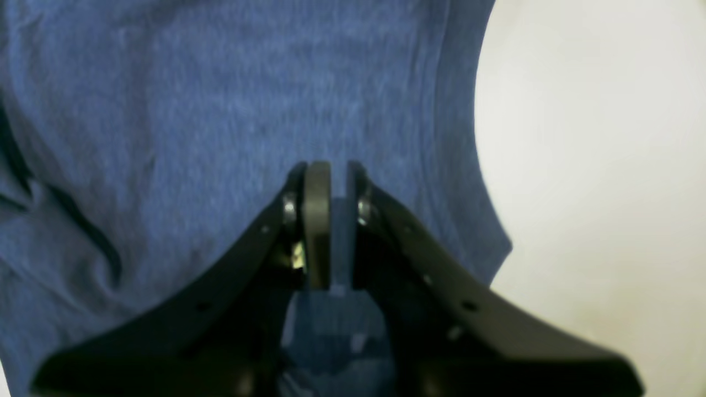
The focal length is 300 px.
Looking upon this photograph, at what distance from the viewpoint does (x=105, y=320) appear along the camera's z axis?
14.7cm

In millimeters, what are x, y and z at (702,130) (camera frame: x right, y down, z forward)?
(167, -33, 141)

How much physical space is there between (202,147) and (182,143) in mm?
10

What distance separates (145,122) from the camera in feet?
0.488

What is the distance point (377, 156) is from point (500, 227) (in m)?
0.071

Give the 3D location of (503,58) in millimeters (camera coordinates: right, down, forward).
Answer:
(76, -70, 151)

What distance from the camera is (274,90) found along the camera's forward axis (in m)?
0.149

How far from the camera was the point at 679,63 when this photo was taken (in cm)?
14.1

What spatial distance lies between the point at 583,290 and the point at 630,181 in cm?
5.7

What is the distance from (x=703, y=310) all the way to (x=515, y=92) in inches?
5.44

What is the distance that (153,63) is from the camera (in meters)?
0.149

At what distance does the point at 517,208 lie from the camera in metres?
0.151

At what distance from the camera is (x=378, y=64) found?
15.6cm

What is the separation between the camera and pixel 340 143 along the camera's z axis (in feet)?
0.486

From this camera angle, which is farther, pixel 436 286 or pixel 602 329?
pixel 602 329

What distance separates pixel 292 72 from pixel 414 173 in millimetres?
79

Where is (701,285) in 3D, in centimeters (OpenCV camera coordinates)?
(16.7, 4.1, 14.1)

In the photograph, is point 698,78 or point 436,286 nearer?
point 436,286

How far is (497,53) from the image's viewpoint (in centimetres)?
15.1

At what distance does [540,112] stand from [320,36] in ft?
0.386
